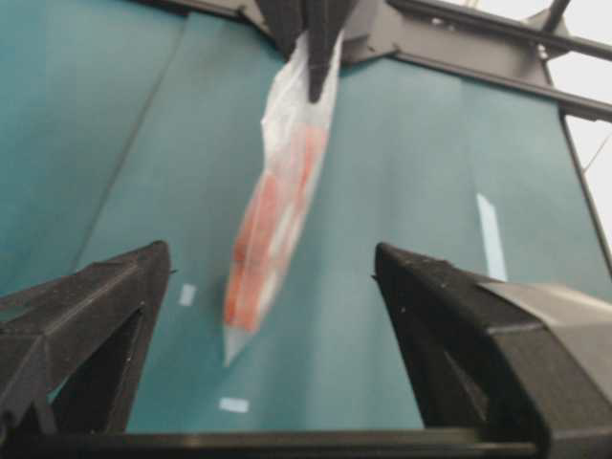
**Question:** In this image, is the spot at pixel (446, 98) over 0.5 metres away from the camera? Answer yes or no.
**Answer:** yes

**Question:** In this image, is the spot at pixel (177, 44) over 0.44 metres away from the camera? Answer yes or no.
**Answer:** yes

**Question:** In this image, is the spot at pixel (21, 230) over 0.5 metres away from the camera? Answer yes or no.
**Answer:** no

